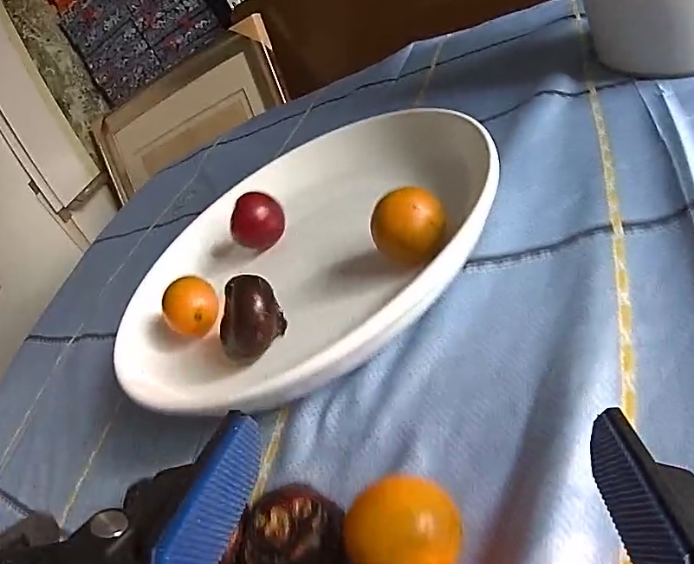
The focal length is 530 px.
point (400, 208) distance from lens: 25.2 centimetres
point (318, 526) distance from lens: 17.2 centimetres
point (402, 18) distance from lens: 108.1 centimetres
